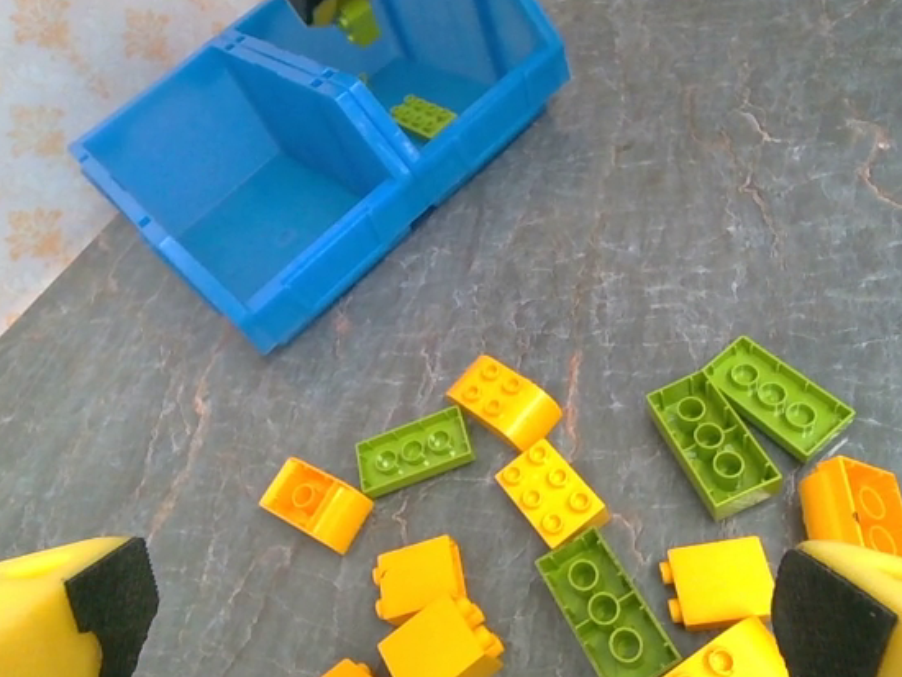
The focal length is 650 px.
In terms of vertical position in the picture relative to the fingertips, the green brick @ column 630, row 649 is further down.
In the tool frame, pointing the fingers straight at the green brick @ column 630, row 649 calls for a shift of 2.7 in to the right and 6.3 in down.
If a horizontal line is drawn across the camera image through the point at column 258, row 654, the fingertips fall above it.
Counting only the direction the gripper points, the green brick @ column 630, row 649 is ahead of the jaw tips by 4.4 in.
